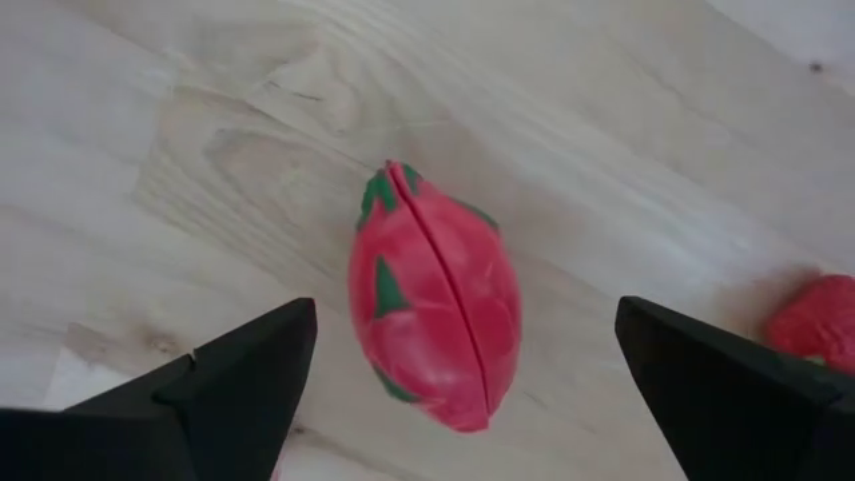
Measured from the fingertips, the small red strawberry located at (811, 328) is 11.6 cm away.
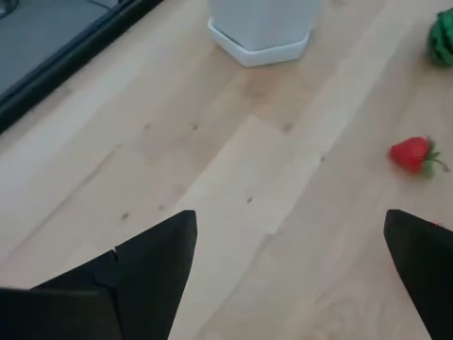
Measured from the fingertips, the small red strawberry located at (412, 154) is 22.8 cm away.
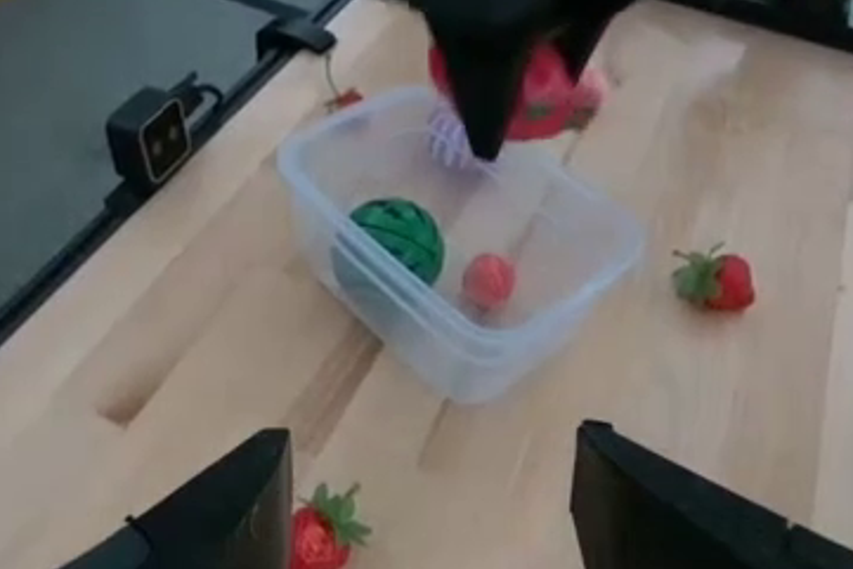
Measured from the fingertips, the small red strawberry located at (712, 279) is 39.0 cm away.
